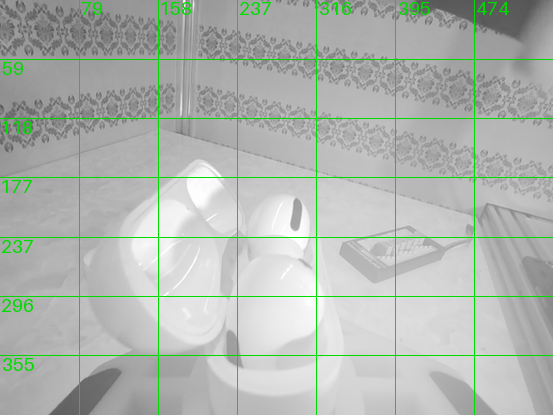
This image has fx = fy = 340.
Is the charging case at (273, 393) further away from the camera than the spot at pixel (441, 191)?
no
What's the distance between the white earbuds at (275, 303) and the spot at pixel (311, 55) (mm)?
751 mm
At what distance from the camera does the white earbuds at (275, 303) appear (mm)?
52 mm
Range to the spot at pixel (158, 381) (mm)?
59 mm
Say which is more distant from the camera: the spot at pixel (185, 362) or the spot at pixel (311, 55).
the spot at pixel (311, 55)
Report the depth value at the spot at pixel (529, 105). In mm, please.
611 mm
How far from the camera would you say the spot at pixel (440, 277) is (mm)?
443 mm
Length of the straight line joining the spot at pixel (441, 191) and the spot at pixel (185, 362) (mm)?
764 mm
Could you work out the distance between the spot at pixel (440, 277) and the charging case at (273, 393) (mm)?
459 mm
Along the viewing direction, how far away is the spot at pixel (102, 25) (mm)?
593 mm
